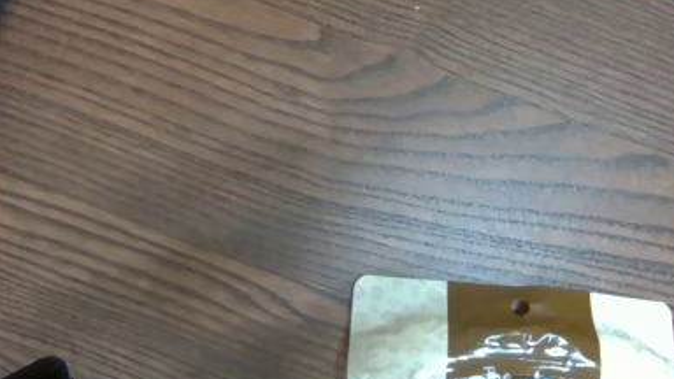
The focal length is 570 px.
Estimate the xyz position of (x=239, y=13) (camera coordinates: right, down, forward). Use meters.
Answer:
(-0.048, -0.087, 0.285)

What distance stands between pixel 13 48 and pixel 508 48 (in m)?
0.243

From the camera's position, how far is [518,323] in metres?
0.254

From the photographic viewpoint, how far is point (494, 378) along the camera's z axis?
243mm

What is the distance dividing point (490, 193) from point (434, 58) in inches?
2.87

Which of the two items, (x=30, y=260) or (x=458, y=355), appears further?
(x=30, y=260)

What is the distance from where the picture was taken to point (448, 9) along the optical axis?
0.286 metres

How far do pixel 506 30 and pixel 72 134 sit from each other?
8.61 inches

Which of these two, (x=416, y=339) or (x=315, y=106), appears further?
(x=315, y=106)

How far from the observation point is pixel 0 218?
10.70 inches

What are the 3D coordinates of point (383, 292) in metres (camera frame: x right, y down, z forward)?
(0.022, 0.048, 0.267)

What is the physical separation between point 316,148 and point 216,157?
48mm

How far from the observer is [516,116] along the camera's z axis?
11.03 inches

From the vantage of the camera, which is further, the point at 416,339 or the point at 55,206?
the point at 55,206

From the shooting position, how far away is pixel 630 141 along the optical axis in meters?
0.279

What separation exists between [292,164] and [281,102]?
0.101 ft

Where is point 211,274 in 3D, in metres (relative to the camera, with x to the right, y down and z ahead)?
(-0.058, 0.040, 0.270)

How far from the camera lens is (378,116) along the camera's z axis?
0.917 ft

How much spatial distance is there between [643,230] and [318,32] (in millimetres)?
189

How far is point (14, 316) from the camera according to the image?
26.7cm

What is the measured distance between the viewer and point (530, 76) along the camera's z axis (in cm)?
28.3
